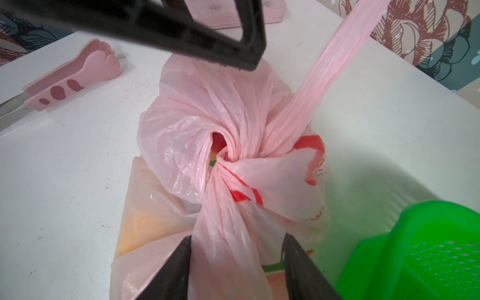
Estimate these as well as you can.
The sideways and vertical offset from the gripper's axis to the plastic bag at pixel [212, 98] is 1.6 cm to the left and 6.5 cm up.
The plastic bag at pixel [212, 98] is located 8.3 cm from the end effector's fingertips.
